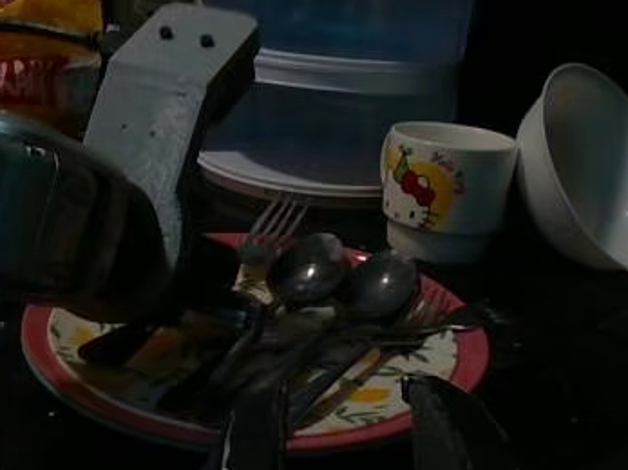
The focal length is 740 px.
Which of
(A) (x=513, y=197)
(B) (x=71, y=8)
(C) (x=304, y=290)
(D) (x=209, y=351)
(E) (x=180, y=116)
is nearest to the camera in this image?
(E) (x=180, y=116)

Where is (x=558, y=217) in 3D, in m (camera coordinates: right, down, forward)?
(0.159, -0.010, 0.470)

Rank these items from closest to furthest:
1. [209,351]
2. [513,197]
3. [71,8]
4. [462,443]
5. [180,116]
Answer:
[462,443], [180,116], [209,351], [513,197], [71,8]

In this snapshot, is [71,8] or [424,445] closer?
[424,445]

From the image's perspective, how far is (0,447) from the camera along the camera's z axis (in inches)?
10.61

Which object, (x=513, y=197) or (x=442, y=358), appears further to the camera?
(x=513, y=197)

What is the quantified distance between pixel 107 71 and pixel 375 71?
0.292m

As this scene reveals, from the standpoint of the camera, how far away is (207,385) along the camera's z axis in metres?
0.296

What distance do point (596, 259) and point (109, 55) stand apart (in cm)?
33.8

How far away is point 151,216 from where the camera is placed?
0.271 meters

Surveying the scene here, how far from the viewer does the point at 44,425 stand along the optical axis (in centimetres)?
28.5

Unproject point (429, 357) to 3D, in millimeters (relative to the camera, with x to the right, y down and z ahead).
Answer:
(55, 58, 337)

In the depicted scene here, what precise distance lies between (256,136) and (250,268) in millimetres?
230

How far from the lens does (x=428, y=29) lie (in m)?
0.594

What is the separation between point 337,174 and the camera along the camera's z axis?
579 mm

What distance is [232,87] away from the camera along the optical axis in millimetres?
306

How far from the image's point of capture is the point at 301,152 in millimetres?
595

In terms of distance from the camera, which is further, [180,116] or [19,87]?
[19,87]

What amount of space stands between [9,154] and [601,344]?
1.075 ft

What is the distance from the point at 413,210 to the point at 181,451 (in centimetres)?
25.3

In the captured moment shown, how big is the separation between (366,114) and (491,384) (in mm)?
273

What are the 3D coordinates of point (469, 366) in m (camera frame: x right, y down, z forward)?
(0.071, 0.059, 0.320)

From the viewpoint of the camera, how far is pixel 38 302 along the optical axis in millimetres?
243
